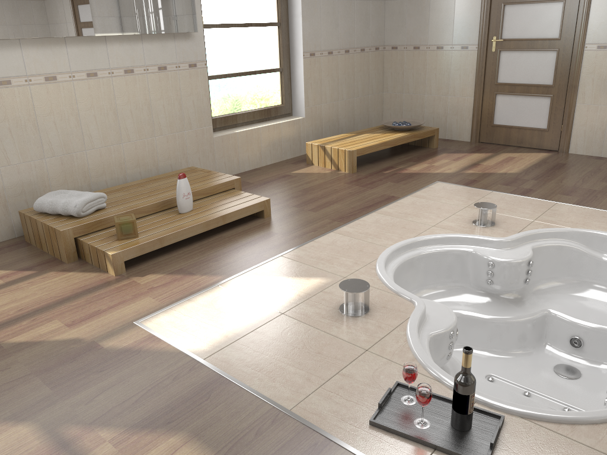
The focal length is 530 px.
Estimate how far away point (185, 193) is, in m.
3.569
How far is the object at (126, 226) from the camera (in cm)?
322.9
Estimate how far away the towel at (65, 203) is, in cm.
347.7
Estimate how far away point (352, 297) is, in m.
2.500
